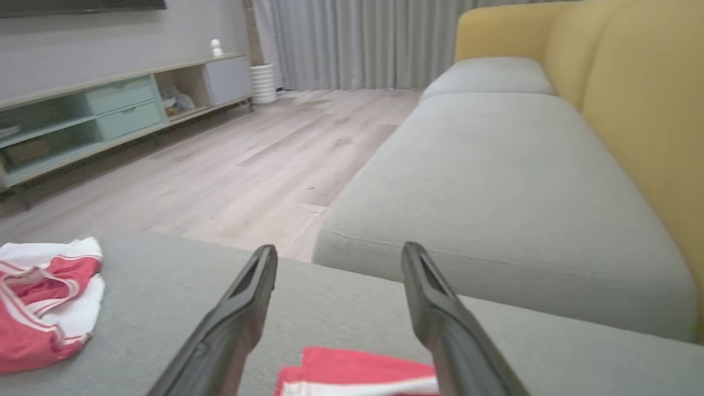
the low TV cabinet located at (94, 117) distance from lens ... 69.4 in
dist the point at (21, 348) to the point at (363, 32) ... 143.1 in
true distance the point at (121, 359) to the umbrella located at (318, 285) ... not visible
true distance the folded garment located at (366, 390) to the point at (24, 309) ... 15.4 in
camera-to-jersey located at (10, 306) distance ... 12.2 in
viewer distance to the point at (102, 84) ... 69.5 in
